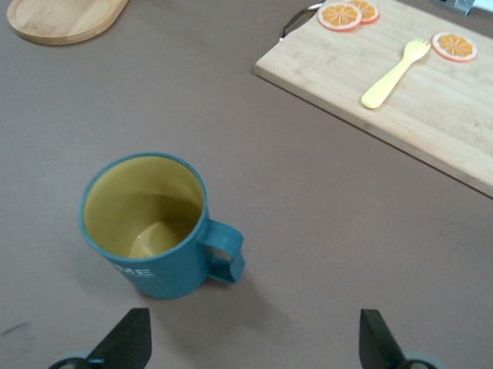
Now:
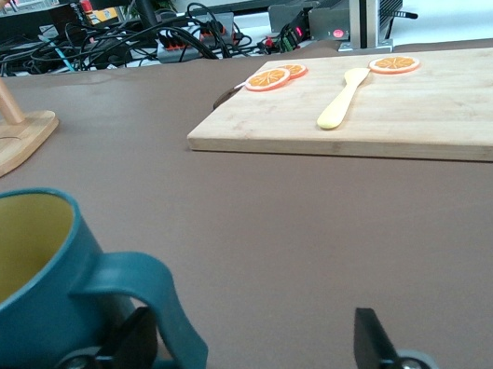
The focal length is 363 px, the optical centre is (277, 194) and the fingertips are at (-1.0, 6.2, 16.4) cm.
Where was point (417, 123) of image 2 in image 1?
[434, 131]
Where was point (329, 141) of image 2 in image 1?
[363, 120]
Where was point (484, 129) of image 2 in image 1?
[475, 160]
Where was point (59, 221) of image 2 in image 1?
[189, 189]
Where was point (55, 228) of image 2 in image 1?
[185, 192]
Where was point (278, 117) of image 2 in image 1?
[333, 74]
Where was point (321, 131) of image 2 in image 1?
[361, 108]
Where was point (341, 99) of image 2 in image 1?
[391, 77]
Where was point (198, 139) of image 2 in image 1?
[263, 69]
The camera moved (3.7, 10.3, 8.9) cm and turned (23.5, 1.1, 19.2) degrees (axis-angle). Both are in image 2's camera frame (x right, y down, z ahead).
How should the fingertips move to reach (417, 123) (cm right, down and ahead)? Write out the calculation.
In image 1: (434, 131)
Lens distortion: small
Corrected for the turn = (434, 131) rotated by (-23.5, -1.1, -19.2) degrees = (420, 232)
Shift in y = 232 - 123 = 109 px
Pixels from centre = 232 - 194 = 38 px
Depth = (focal length * move down - pixels from centre * move ahead) / shift = (363 * 10.3 - 38 * 8.9) / 109 = (3738.9 - 338.2) / 109 = 3400.7 / 109 = 31.2 cm
Right of the camera = (x - centre x) * depth / focal length = (417 - 277) * 31.2 / 363 = 12.0 cm
Down from the camera = (y - centre y) * depth / focal length = (123 - 194) * 31.2 / 363 = -6.1 cm
Offset = (right, down, depth) - fingertips = (12.0, -6.1, 31.2) - (-1.0, 6.2, 16.4) = (13.0, -12.3, 14.8) cm
Between the fingers? no
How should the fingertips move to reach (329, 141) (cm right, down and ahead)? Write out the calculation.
In image 1: (363, 120)
Lens distortion: small
Corrected for the turn = (363, 120) rotated by (-23.5, -1.1, -19.2) degrees = (351, 245)
Shift in y = 245 - 141 = 104 px
Pixels from centre = 245 - 194 = 51 px
Depth = (focal length * move down - pixels from centre * move ahead) / shift = (363 * 10.3 - 51 * 8.9) / 104 = (3738.9 - 453.9) / 104 = 3285 / 104 = 31.6 cm
Right of the camera = (x - centre x) * depth / focal length = (329 - 277) * 31.6 / 363 = 4.5 cm
Down from the camera = (y - centre y) * depth / focal length = (141 - 194) * 31.6 / 363 = -4.6 cm
Offset = (right, down, depth) - fingertips = (4.5, -4.6, 31.6) - (-1.0, 6.2, 16.4) = (5.5, -10.8, 15.2) cm
Between the fingers? no
